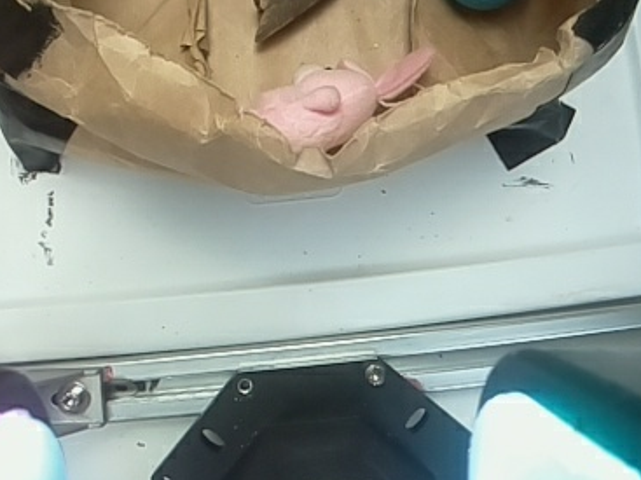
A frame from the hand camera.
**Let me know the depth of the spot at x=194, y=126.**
15.6 centimetres.

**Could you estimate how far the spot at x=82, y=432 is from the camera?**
27.6 centimetres.

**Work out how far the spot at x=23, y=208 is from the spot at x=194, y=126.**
16.0 centimetres.

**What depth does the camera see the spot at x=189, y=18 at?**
27.2 centimetres.

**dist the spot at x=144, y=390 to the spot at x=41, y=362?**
5.4 centimetres.

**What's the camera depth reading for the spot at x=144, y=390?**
27.6 centimetres.

